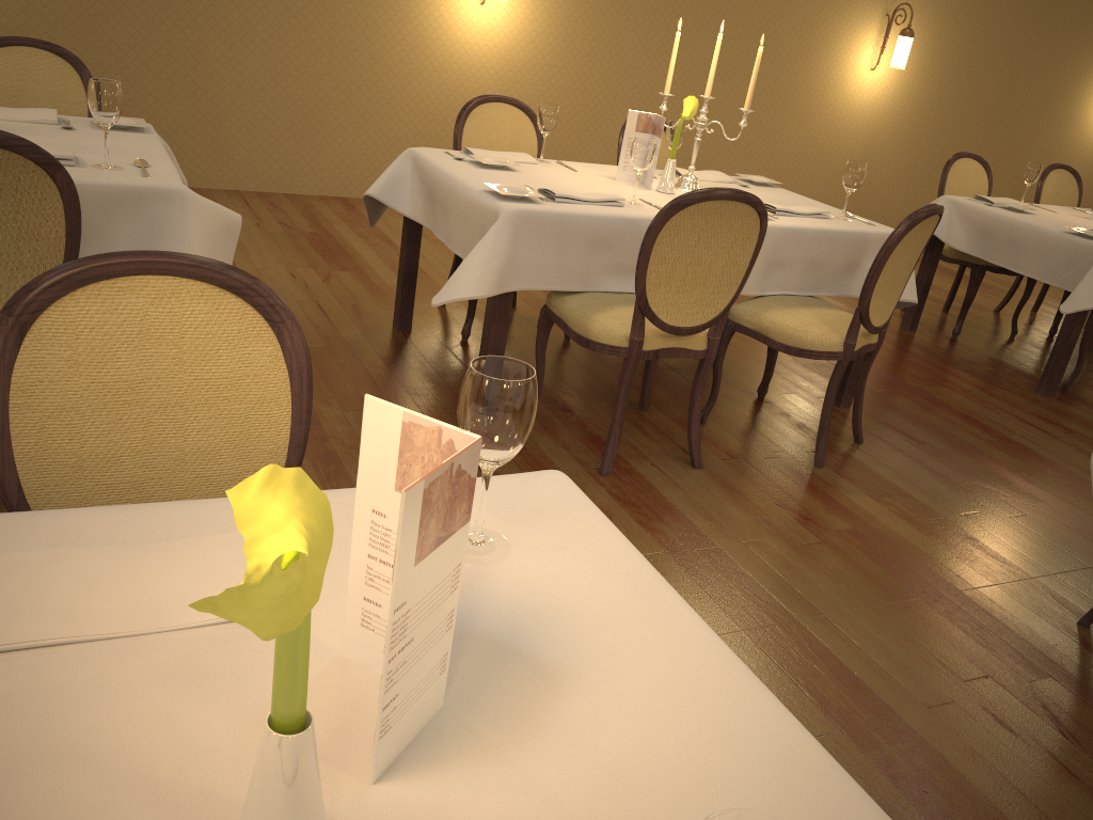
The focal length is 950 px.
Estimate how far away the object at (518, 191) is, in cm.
312.2
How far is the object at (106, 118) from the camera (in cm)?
254.2
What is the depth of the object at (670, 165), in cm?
359.5
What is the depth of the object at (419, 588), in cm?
79.9
